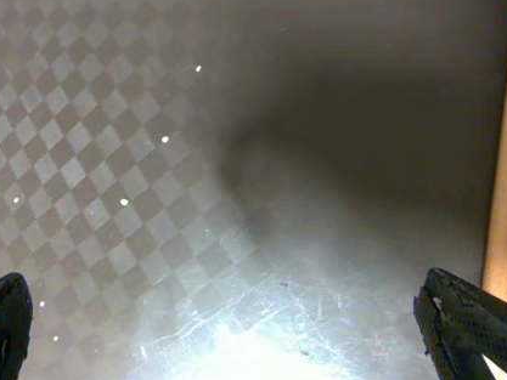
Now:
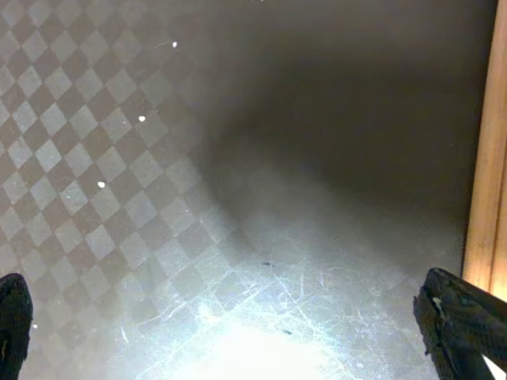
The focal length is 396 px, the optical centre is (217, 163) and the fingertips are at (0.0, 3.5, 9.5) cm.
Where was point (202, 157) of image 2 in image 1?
[223, 177]
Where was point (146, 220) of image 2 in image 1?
[167, 238]
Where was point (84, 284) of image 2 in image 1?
[105, 299]
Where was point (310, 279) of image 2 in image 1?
[328, 301]
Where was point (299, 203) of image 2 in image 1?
[318, 225]
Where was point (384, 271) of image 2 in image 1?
[402, 295]
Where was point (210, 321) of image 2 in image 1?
[229, 339]
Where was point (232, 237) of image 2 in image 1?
[251, 257]
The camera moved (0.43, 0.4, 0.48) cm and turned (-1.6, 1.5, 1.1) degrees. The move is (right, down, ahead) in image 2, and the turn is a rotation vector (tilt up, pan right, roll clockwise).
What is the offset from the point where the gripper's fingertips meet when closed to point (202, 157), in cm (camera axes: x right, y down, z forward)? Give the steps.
Match in image 1: (223, 177)
Lens distortion: small
Corrected for the turn = (223, 177) rotated by (1.6, -1.5, -1.1) degrees = (213, 166)
Parallax in x = 213 - 202 = 11 px
Pixels from centre = 213 - 217 = -4 px
Depth = (focal length × move right - pixels from centre × move ahead) / parallax = (396 × 0.43 - (-4) × 0.48) / 11 = (170.28 - (-1.92)) / 11 = 172.2 / 11 = 15.7 cm
Right of the camera = (x - centre x) × depth / focal length = (202 - 217) × 15.7 / 396 = -0.6 cm
Down from the camera = (y - centre y) × depth / focal length = (157 - 163) × 15.7 / 396 = -0.2 cm
From the fingertips = (right, down, depth) - fingertips = (-0.6, -0.2, 15.7) - (0.0, 3.5, 9.5) = (-0.6, -3.7, 6.2) cm
Is that point where the fingertips would close? no
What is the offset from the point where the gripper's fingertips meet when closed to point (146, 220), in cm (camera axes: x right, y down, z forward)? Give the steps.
Match in image 1: (167, 238)
Lens distortion: small
Corrected for the turn = (167, 238) rotated by (1.6, -1.5, -1.1) degrees = (158, 228)
Parallax in x = 158 - 146 = 12 px
Pixels from centre = 158 - 217 = -59 px
Depth = (focal length × move right - pixels from centre × move ahead) / parallax = (396 × 0.43 - (-59) × 0.48) / 12 = (170.28 - (-28.32)) / 12 = 198.6 / 12 = 16.6 cm
Right of the camera = (x - centre x) × depth / focal length = (146 - 217) × 16.6 / 396 = -3.0 cm
Down from the camera = (y - centre y) × depth / focal length = (220 - 163) × 16.6 / 396 = 2.4 cm
From the fingertips = (right, down, depth) - fingertips = (-3.0, 2.4, 16.6) - (0.0, 3.5, 9.5) = (-3.0, -1.1, 7.1) cm
Is that point where the fingertips would close? no
